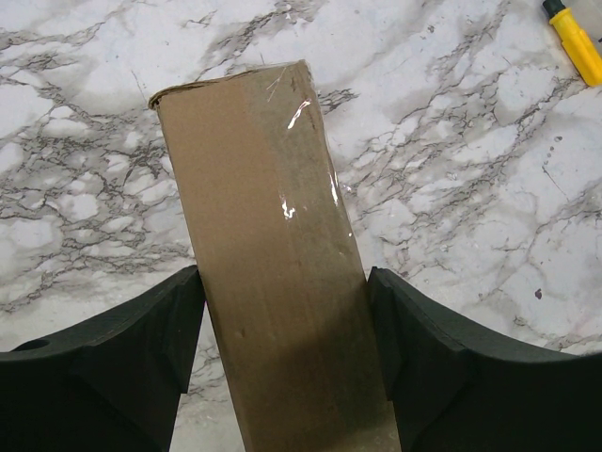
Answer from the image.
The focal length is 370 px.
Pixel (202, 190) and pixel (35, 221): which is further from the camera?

pixel (35, 221)

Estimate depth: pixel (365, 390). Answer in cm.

13.7

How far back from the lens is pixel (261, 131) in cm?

13.9

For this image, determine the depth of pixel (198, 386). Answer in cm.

30.5

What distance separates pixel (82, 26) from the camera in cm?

31.2

